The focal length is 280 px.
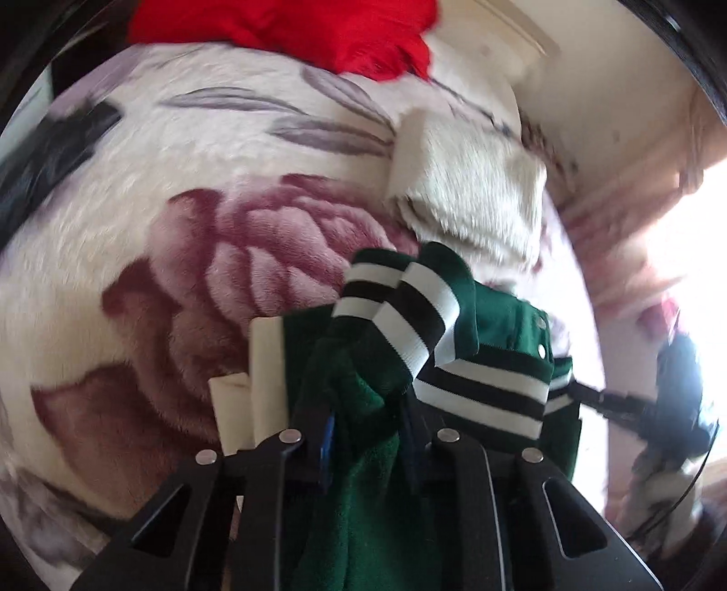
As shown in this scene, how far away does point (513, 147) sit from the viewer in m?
0.409

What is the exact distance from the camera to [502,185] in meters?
0.362

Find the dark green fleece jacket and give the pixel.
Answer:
(377, 501)

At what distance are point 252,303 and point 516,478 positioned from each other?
0.654 ft

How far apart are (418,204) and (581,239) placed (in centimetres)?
136.3

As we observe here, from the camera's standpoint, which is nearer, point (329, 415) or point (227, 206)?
point (329, 415)

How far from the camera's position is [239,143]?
0.863 feet

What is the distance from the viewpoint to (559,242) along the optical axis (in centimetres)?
60.3

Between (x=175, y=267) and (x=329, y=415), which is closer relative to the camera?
(x=329, y=415)

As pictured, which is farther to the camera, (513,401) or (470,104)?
(470,104)

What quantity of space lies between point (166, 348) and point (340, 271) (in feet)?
0.533

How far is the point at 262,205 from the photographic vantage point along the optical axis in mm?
244

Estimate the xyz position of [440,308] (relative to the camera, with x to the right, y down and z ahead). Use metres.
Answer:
(0.029, 0.005, 0.103)

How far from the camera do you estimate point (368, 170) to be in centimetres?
34.5

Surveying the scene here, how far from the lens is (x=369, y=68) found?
50.6cm

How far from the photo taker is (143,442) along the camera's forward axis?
12.3 centimetres

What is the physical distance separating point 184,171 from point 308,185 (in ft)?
0.447

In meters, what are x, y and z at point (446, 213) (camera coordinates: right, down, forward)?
(0.098, -0.097, 0.311)
